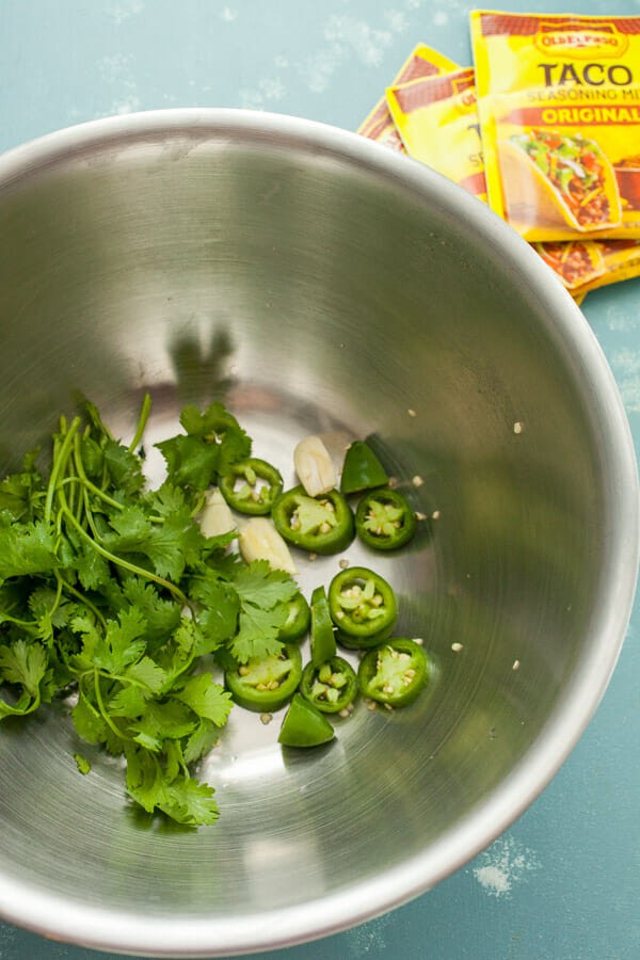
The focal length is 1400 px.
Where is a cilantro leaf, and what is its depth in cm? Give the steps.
Position in the image: (260, 610)
Opposite edges: (245, 662), (268, 563)
Size in the image = √((268 - 245)² + (662 - 563)²) = 102 px
Real size ≈ 3.6 cm
Distance from the camera = focal length · real size / size in the image = 1400 · 3.6 / 102 = 49.4 cm
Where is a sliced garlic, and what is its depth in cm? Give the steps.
Position in the image: (314, 466)
Opposite edges: (305, 436), (322, 493)
Size in the image = √((322 - 305)² + (493 - 436)²) = 59 px
Real size ≈ 2.3 cm
Distance from the camera = focal length · real size / size in the image = 1400 · 2.3 / 59 = 54.6 cm
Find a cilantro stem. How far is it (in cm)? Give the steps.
Position in the image: (126, 562)
Opposite edges: (62, 509), (188, 603)
Size in the image = √((188 - 62)² + (603 - 509)²) = 157 px
Real size ≈ 5.5 cm
Distance from the camera = focal length · real size / size in the image = 1400 · 5.5 / 157 = 49.0 cm
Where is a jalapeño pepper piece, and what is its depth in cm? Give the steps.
Position in the image: (314, 521)
Opposite edges: (273, 507), (354, 533)
Size in the image = √((354 - 273)² + (533 - 507)²) = 85 px
Real size ≈ 3.3 cm
Distance from the camera = focal length · real size / size in the image = 1400 · 3.3 / 85 = 54.4 cm
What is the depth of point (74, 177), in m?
0.485
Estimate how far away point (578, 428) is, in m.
0.454
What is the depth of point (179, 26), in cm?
59.5
